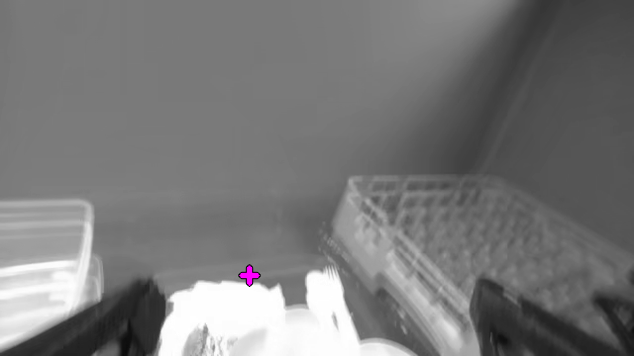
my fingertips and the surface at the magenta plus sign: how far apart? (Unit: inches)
16
